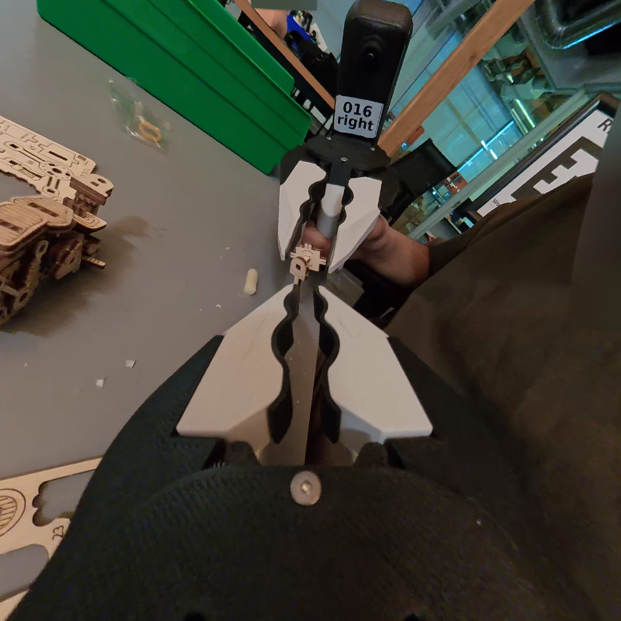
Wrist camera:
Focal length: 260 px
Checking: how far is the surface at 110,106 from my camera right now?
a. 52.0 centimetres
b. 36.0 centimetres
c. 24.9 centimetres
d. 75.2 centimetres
c. 24.9 centimetres
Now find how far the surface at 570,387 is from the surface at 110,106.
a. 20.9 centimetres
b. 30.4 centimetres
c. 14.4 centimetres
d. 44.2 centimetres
d. 44.2 centimetres
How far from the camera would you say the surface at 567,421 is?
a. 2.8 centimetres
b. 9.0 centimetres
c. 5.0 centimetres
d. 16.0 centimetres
d. 16.0 centimetres
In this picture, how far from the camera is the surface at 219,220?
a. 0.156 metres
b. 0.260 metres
b. 0.260 metres
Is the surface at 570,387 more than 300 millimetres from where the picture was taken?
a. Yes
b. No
b. No
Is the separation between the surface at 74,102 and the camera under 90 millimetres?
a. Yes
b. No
b. No
